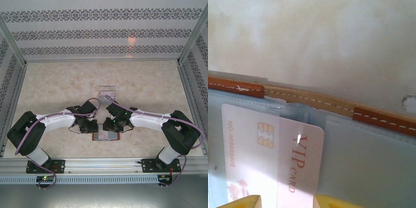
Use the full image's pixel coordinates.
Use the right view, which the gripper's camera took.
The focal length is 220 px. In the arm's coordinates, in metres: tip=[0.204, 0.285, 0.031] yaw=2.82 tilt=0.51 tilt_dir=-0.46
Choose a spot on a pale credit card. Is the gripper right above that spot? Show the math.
Pale credit card: at (294, 153)
Where the gripper would land: (300, 187)
Error right in the picture ≈ -0.005 m
Error up in the picture ≈ 0.017 m
Picture right, in the arm's axes = (cos(yaw), sin(yaw)) = (cos(2.82), sin(2.82)) = (-0.949, 0.316)
Picture up, in the arm's axes = (-sin(yaw), cos(yaw)) = (-0.316, -0.949)
Move = error right * picture right + error up * picture up = -0.005 * (-0.949, 0.316) + 0.017 * (-0.316, -0.949) = (-0.001, -0.018) m
New position = tip + move = (0.204, 0.285) + (-0.001, -0.018) = (0.203, 0.267) m
Length of the move = sqrt((-0.001)^2 + (-0.018)^2) = 0.018 m
Lined up (within 0.02 m)? 0.018 < 0.02, so yes
